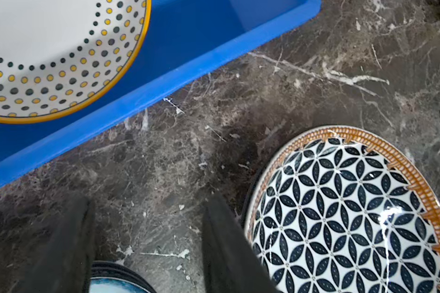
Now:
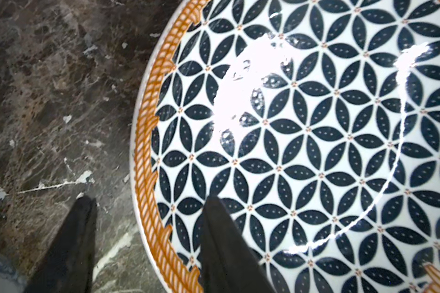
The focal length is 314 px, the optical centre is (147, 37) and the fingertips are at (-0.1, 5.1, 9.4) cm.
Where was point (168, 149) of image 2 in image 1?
[253, 242]
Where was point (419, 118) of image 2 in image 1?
[399, 265]
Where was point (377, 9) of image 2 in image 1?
[372, 184]
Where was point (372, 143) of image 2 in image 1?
[370, 276]
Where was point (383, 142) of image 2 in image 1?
[378, 278]
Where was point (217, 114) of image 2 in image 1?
[279, 227]
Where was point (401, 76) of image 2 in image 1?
[386, 232]
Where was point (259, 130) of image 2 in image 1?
[303, 246]
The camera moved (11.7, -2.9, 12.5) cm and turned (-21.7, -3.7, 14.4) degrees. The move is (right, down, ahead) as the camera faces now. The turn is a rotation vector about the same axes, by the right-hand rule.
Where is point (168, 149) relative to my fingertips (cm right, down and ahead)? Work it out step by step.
In image 1: (253, 242)
Lens distortion: small
With the camera's turn undone = (253, 242) rotated by (21.7, 3.7, -14.4) degrees = (289, 75)
Disparity in x = 289 - 168 = 121 px
Pixels from centre = 289 - 147 = 142 px
Depth = (focal length · move right - pixels from centre · move ahead) / disparity = (314 · 11.7 - 142 · 12.5) / 121 = (3673.8 - 1775) / 121 = 1898.8 / 121 = 15.7 cm
Right of the camera ≈ 1.1 cm
Down from the camera ≈ 5.2 cm
From the fingertips = (right, down, depth) - fingertips = (1.1, 5.2, 15.7) - (-0.1, 5.1, 9.4) = (1.2, 0.1, 6.3) cm
Would the fingertips close on that exact spot? no
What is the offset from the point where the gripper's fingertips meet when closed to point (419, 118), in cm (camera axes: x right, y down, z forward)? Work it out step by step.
In image 1: (399, 265)
Lens distortion: small, but non-square pixels can throw off triangulation
Estimated depth ≈ 18.2 cm
Right of the camera ≈ 15.8 cm
Down from the camera ≈ 4.4 cm
From the fingertips = (right, down, depth) - fingertips = (15.8, 4.4, 18.2) - (-0.1, 5.1, 9.4) = (15.9, -0.7, 8.8) cm
Would the fingertips close on that exact spot? no
